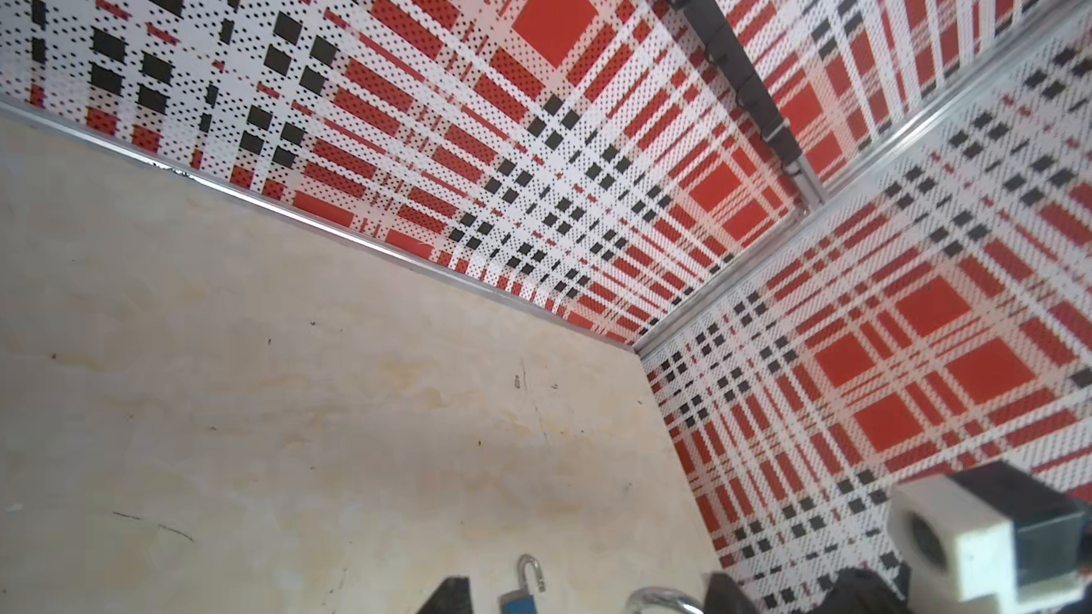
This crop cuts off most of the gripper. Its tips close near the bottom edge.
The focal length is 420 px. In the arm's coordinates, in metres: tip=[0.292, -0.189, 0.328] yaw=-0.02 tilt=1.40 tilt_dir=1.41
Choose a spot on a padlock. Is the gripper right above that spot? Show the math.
Padlock: at (518, 607)
Spot straight below the gripper: below the image
Gap right in the image: about 0.167 m
Gap up in the image: about 0.137 m
Image right, in the arm's axes = (cos(yaw), sin(yaw)) = (cos(-0.02), sin(-0.02)) = (1.000, -0.020)
Image up, in the arm's axes = (-sin(yaw), cos(yaw)) = (0.020, 1.000)
Move = gap right * image right + gap up * image up = 0.167 * (1.000, -0.020) + 0.137 * (0.020, 1.000) = (0.170, 0.134) m
New position = tip + move = (0.292, -0.189) + (0.170, 0.134) = (0.462, -0.055) m
Distance to move = sqrt(0.170^2 + 0.134^2) = 0.216 m
Lined up (within 0.02 m)? 0.216 >= 0.02, so no
